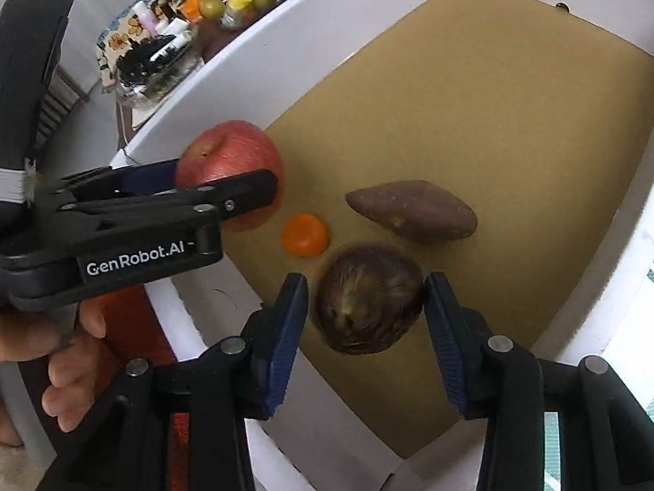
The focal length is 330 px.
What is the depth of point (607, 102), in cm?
23.7
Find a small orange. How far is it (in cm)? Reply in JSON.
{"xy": [306, 234], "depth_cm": 23.1}
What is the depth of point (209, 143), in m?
0.169
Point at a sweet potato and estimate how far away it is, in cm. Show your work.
Location: (413, 210)
Edges: (367, 187), (472, 235)
Size in pixels = √((472 − 367)² + (235 − 187)²) = 115 px
Actual size ≈ 7.6 cm
Distance from the camera = focal length × actual size / size in pixels = 330 × 7.6 / 115 = 21.8 cm
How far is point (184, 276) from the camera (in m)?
0.169
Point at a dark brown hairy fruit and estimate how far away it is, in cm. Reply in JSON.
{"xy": [370, 306], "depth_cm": 11.1}
